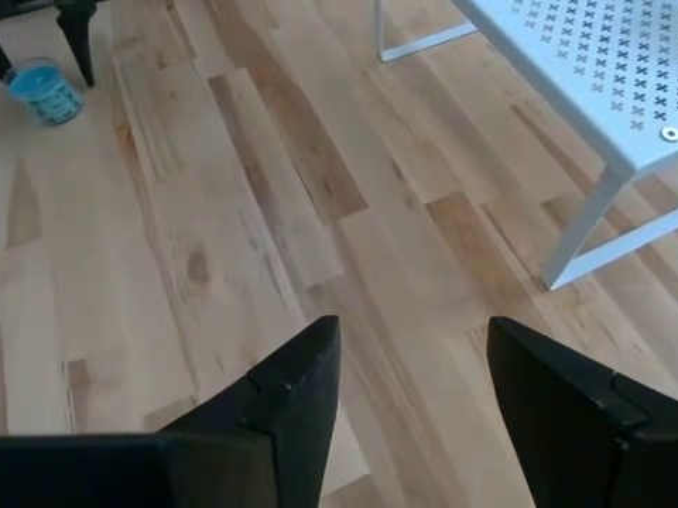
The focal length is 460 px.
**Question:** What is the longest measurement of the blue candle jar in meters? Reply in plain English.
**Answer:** I'd say 0.069 meters.

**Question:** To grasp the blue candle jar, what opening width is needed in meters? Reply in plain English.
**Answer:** 0.043 meters, roughly.

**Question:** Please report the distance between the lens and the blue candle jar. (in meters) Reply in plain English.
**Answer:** Somewhere near 0.445 meters.

